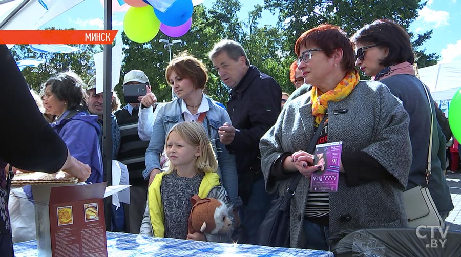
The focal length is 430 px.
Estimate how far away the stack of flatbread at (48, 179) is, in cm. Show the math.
Opposite edges: (11, 181), (77, 178)
Physical size ≈ 19.2 cm
Size in the image = sqrt((77 - 11)^2 + (181 - 178)^2) = 66 px
Depth = focal length * physical size / size in the image = 430 * 19.2 / 66 = 125.1 cm
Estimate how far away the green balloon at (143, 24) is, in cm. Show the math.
Opposite edges: (141, 7), (141, 43)
Physical size ≈ 28.7 cm
Size in the image = 43 - 7 = 36 px
Depth = focal length * physical size / size in the image = 430 * 28.7 / 36 = 342.8 cm
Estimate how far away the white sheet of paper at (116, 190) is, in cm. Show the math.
Opposite edges: (104, 195), (130, 185)
Physical size ≈ 9.5 cm
Size in the image = sqrt((130 - 104)^2 + (195 - 185)^2) = 28 px
Depth = focal length * physical size / size in the image = 430 * 9.5 / 28 = 145.9 cm
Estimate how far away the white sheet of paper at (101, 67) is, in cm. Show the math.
Opposite edges: (121, 41), (96, 93)
Physical size ≈ 39.6 cm
Size in the image = sqrt((121 - 96)^2 + (93 - 41)^2) = 58 px
Depth = focal length * physical size / size in the image = 430 * 39.6 / 58 = 293.6 cm
